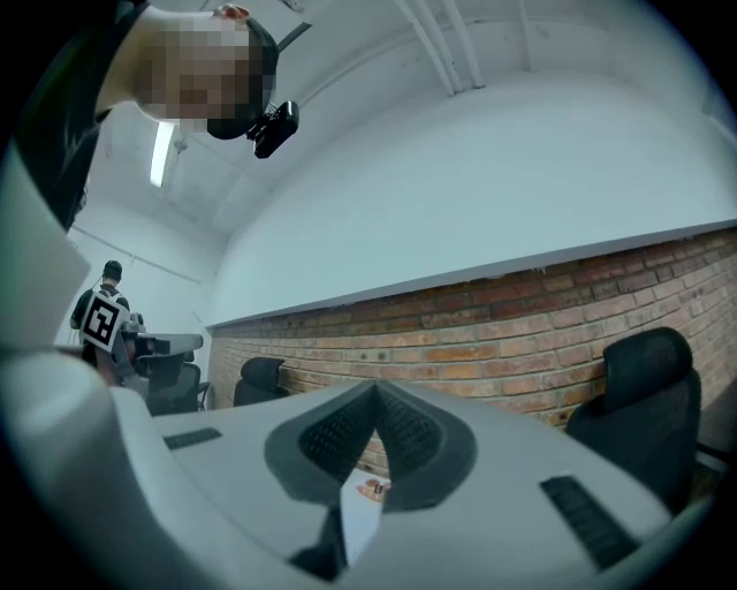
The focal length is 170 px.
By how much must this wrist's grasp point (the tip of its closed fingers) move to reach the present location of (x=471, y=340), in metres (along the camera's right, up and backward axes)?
(0.325, -0.104, -0.406)

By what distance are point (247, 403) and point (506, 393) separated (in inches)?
47.30

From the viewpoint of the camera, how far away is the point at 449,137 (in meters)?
0.665

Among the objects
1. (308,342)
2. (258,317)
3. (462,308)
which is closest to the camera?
(462,308)

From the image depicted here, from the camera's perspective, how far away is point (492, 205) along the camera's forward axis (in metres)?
0.466

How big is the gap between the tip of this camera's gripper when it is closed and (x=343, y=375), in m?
0.694

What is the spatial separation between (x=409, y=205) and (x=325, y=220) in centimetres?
51.0

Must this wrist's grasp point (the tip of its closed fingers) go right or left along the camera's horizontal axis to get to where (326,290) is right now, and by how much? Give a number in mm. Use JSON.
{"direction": "left", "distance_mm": 195}

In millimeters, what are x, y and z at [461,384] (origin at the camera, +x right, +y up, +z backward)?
(279, -294, -483)

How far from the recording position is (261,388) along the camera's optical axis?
0.774 metres

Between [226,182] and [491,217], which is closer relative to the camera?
[491,217]

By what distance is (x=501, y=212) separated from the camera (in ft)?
1.455

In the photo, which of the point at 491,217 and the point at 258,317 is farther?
the point at 258,317

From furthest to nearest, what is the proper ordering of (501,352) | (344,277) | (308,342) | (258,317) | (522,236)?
(258,317), (308,342), (344,277), (501,352), (522,236)

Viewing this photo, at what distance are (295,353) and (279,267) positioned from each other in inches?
21.61

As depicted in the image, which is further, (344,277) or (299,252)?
(299,252)

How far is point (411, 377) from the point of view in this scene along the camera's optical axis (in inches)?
22.53

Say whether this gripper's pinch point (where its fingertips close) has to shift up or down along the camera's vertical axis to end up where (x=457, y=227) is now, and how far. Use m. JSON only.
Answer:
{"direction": "up", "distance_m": 0.261}

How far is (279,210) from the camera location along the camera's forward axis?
4.842 ft

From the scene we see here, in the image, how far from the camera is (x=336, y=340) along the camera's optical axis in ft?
2.602

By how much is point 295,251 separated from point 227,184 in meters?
2.208

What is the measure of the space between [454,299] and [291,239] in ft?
3.445

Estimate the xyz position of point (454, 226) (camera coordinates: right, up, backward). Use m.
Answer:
(0.261, 0.214, -0.515)

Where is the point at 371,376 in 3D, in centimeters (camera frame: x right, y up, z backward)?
(-1.0, -33.4, -64.9)

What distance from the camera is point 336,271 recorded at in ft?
2.390

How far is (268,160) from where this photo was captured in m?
1.601

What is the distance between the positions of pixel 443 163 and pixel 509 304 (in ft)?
2.101
